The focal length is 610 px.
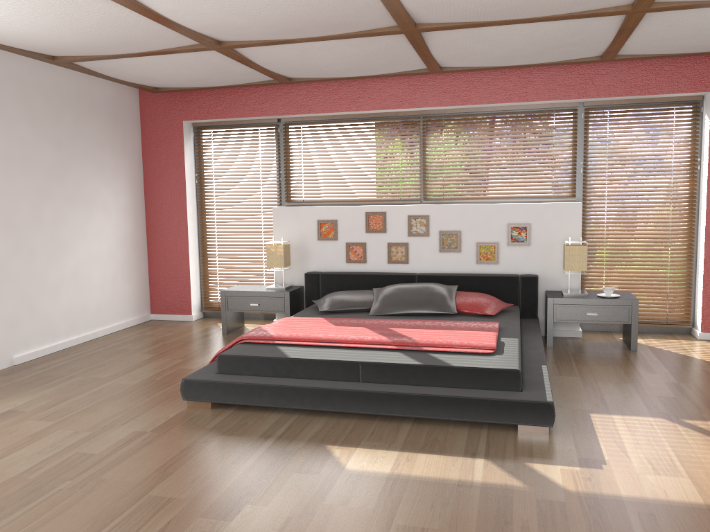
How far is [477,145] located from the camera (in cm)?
581

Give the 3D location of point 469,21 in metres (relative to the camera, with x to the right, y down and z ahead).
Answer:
(0.72, -1.55, 3.89)

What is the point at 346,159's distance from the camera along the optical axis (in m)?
6.21

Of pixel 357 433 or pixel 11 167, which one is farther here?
pixel 11 167

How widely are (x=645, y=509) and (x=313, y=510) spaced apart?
1.34 meters

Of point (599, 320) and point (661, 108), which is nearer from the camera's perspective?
point (599, 320)

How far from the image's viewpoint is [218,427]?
3.46 meters

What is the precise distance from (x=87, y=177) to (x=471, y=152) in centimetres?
359

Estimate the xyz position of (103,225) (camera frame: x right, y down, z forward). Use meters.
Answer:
(-2.42, -0.39, 5.92)

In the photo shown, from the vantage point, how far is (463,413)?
10.9 ft

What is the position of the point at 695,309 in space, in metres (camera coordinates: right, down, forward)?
(3.04, 0.39, 5.48)

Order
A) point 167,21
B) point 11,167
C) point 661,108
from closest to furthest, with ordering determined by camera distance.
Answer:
point 167,21 → point 11,167 → point 661,108

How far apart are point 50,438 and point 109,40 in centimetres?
252

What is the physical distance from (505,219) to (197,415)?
325 centimetres

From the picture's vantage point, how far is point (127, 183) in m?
6.29

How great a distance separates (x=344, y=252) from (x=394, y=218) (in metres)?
0.60

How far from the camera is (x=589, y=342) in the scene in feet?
17.4

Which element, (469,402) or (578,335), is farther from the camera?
(578,335)

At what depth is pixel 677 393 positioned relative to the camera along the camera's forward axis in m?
3.89

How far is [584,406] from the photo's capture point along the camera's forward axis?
3.69 metres

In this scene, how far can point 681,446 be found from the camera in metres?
3.08

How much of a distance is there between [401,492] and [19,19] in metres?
3.37

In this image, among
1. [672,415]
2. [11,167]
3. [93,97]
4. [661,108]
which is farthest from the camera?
[93,97]
